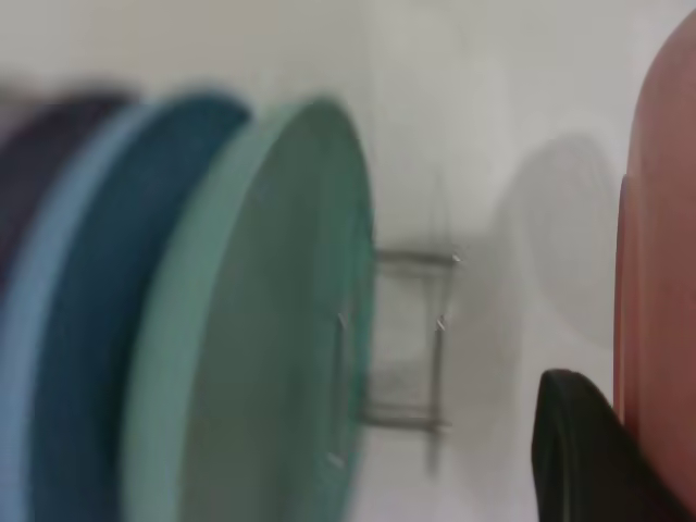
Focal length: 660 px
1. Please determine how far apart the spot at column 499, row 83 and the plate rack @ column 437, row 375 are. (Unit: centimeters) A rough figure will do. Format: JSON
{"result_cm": 15}
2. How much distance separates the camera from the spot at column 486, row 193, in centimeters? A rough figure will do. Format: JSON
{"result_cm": 34}
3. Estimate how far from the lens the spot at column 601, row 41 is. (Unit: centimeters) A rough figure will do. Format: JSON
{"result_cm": 32}
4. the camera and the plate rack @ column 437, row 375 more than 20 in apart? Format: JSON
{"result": false}
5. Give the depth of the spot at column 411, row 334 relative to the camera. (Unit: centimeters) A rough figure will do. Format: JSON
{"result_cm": 34}
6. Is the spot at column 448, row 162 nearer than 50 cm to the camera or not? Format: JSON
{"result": true}
